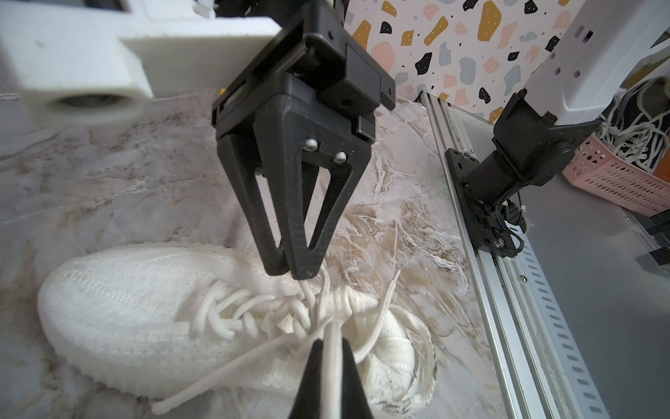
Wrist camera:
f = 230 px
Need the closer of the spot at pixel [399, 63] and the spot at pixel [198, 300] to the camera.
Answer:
the spot at pixel [198, 300]
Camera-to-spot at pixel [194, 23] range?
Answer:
approx. 76 mm
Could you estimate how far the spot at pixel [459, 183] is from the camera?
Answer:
approx. 384 mm
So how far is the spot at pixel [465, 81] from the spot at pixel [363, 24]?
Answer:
approx. 272 mm
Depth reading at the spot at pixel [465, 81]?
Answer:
approx. 560 mm
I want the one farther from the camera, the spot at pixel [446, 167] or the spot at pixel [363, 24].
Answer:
the spot at pixel [363, 24]
